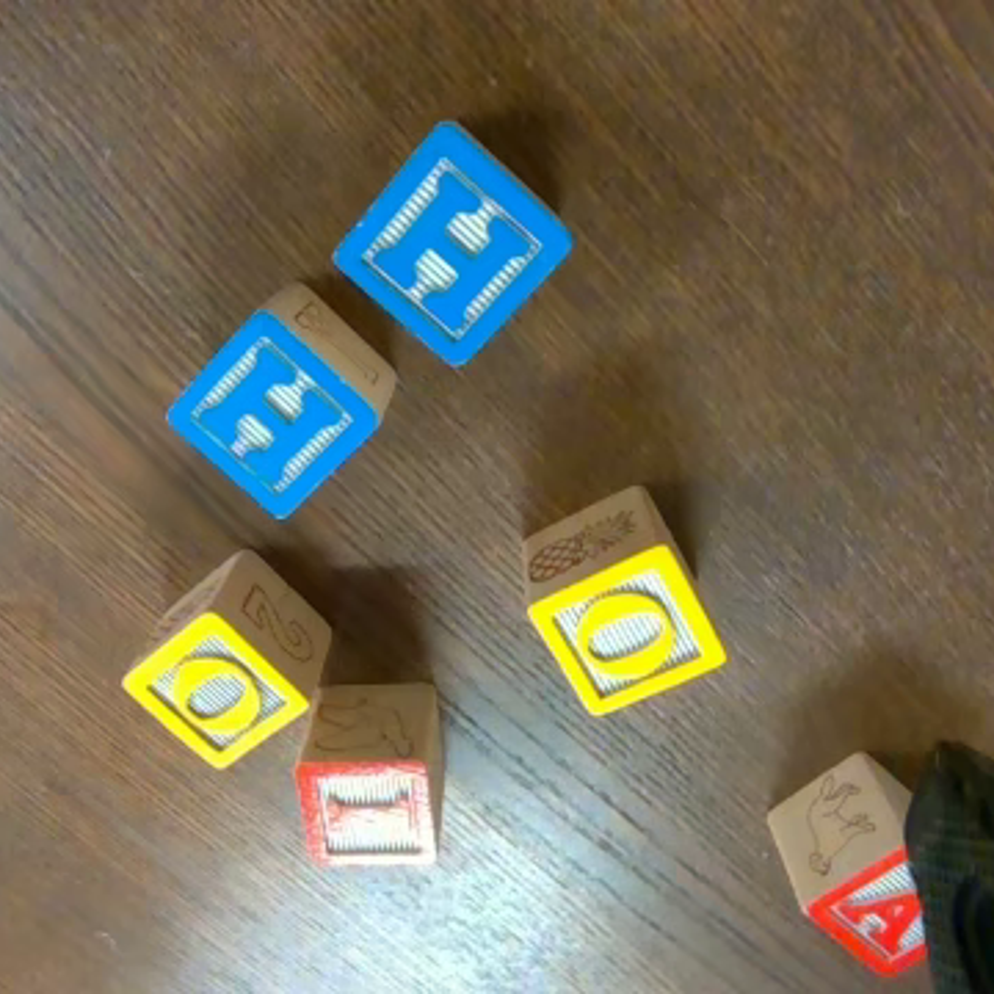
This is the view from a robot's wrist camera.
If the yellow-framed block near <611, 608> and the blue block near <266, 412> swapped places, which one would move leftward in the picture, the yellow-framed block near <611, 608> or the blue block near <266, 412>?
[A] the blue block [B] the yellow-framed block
[B]
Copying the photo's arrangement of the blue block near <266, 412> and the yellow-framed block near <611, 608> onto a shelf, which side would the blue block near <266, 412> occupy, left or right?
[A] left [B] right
[A]
